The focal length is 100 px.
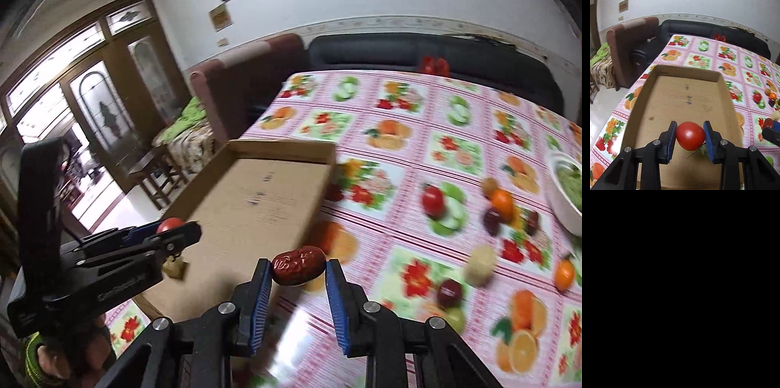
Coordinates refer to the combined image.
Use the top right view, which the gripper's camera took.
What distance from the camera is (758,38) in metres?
1.06

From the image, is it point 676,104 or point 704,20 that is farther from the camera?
point 704,20

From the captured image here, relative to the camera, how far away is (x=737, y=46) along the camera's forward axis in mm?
1155

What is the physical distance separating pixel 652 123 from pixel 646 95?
2.88 inches

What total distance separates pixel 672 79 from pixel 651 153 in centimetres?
25.0

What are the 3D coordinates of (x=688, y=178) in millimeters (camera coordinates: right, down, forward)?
(3, 142, 124)

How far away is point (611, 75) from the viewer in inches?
43.84

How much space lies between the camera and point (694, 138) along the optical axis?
9.2cm

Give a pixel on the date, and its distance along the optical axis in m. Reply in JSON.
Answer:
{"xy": [768, 123], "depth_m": 0.103}

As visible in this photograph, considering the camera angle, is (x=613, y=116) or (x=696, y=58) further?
(x=696, y=58)

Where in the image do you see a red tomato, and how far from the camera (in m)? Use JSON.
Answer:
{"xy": [690, 136], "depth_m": 0.093}

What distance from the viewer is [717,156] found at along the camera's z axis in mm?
63

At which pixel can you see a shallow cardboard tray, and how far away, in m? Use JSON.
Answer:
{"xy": [656, 83], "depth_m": 0.278}

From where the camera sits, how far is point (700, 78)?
0.30 meters

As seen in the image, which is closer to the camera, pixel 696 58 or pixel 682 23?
pixel 696 58

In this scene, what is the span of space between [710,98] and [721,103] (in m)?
0.03

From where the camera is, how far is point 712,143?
3.00 inches

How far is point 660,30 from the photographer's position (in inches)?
50.98

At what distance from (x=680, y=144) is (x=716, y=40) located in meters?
0.53

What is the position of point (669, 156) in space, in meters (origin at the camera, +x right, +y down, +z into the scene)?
(-0.013, 0.049, 0.068)
